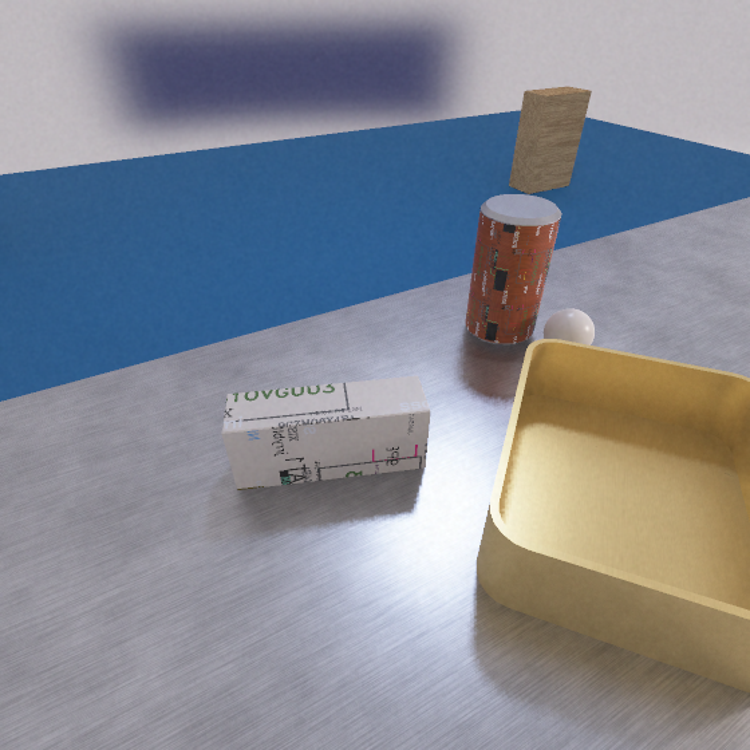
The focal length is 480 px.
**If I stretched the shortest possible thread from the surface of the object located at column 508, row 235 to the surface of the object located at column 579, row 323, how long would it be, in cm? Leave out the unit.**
1.1

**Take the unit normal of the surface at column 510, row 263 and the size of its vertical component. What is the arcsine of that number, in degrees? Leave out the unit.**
0

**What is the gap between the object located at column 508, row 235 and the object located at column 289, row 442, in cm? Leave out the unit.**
13.6

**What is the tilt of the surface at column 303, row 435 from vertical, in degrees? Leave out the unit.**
0

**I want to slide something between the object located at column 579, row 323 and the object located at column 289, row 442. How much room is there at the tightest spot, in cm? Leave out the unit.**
15.5

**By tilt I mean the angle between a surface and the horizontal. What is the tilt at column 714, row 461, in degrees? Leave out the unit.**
0

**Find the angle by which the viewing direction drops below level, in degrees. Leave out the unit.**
38

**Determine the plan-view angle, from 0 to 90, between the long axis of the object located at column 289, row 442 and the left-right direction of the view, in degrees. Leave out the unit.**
9

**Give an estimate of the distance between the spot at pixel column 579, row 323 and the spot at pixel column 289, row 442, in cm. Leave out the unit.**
26.7

